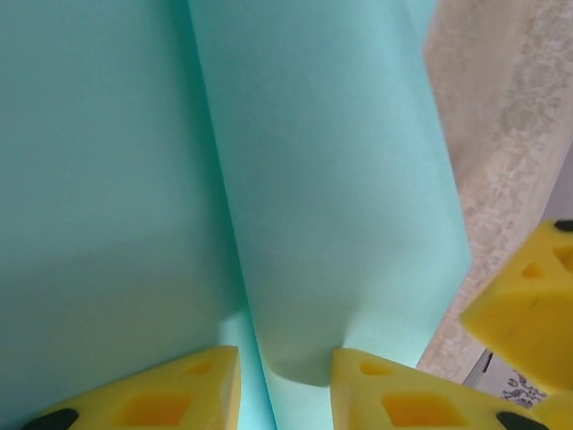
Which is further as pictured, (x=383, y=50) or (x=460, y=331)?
(x=460, y=331)

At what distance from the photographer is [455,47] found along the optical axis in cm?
13.7

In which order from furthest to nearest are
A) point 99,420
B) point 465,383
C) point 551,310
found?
1. point 465,383
2. point 551,310
3. point 99,420

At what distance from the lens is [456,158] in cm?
18.0

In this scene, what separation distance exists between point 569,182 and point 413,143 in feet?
1.981

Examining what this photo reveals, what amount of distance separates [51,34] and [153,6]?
1.4 cm

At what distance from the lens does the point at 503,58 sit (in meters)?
0.181

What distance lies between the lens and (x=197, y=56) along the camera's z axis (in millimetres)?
64

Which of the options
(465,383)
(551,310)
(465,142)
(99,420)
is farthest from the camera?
(465,383)

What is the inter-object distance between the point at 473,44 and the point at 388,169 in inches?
3.81

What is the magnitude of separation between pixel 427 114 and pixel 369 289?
36mm

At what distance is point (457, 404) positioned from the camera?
0.066 meters

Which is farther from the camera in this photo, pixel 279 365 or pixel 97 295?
pixel 279 365

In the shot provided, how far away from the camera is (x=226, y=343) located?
0.305 ft

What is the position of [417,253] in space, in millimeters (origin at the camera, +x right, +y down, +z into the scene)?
(26, 8, 86)

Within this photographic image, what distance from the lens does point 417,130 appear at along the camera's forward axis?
0.081 m

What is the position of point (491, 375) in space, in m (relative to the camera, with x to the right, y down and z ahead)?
(0.336, 0.264, 0.704)

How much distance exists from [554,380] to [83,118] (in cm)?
12.9

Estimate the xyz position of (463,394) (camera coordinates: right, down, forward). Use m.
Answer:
(0.028, 0.029, 0.069)

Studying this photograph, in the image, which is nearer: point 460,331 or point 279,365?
point 279,365

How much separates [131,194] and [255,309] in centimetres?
4.1

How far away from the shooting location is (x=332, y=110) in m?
0.074

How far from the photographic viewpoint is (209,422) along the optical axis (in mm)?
62
